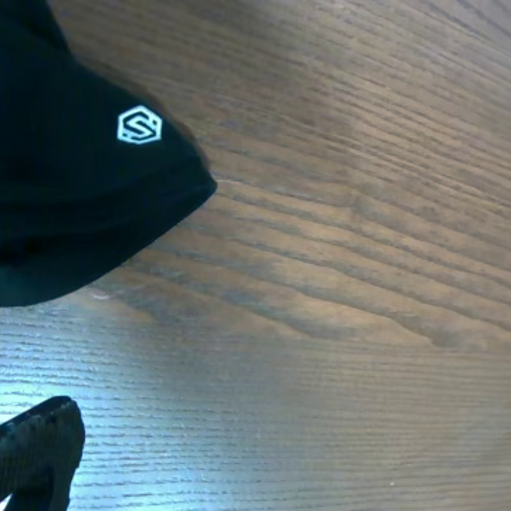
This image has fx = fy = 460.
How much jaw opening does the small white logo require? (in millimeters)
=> 17 mm
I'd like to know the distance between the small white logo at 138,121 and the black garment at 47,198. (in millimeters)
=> 47 mm
